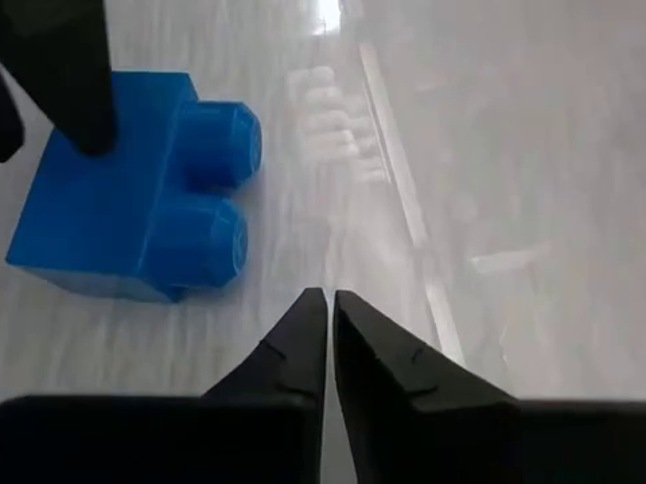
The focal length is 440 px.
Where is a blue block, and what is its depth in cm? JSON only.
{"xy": [129, 233], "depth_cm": 11.4}
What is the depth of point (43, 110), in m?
0.104
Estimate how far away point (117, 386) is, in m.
0.131
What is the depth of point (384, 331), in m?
0.080
